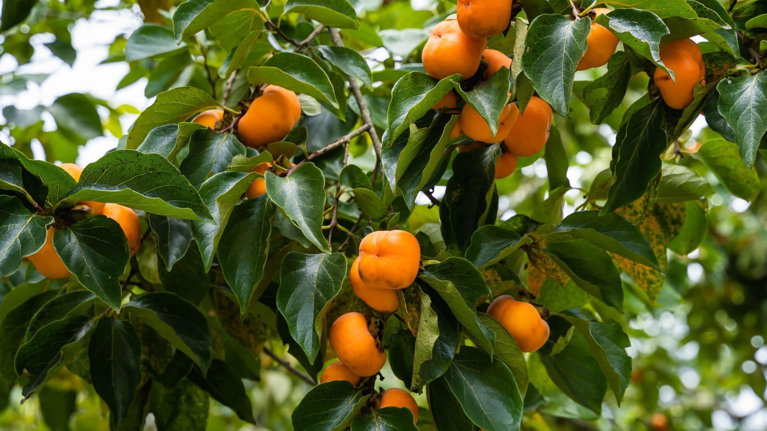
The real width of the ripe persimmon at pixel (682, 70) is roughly 4.7 cm.
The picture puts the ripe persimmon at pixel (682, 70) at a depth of 88.9 cm.
